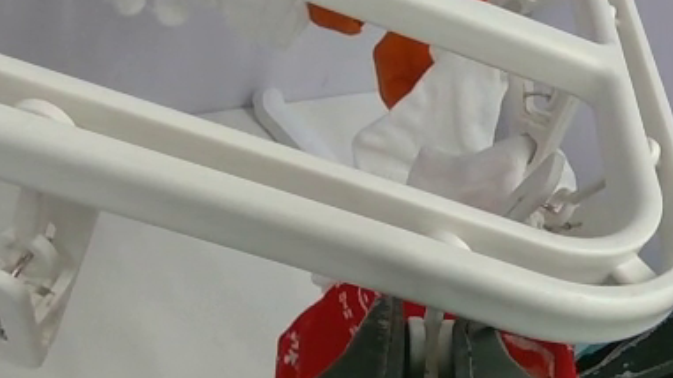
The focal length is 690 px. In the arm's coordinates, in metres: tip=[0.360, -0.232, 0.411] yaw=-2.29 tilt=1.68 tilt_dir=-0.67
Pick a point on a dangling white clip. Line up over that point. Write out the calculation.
Dangling white clip: pixel (11, 299)
Going straight down, the gripper lands at: (430, 317)
Gap right in the picture ≈ -0.081 m
Gap up in the picture ≈ -0.008 m, after correcting for the viewing angle (in raw pixels, the point is above the landing spot)
Picture right, in the arm's axes = (cos(yaw), sin(yaw)) = (cos(-2.29), sin(-2.29)) = (-0.659, -0.752)
Picture up, in the arm's axes = (-sin(yaw), cos(yaw)) = (0.752, -0.659)
Move = gap right × picture right + gap up × picture up = -0.081 × (-0.659, -0.752) + (-0.008) × (0.752, -0.659) = (0.047, 0.066) m
New position = tip + move = (0.360, -0.232) + (0.047, 0.066) = (0.407, -0.166) m
Distance to move = √(0.047² + 0.066²) = 0.081 m
Lined up to begin with (within 0.02 m)? 0.081 ≥ 0.02, so no
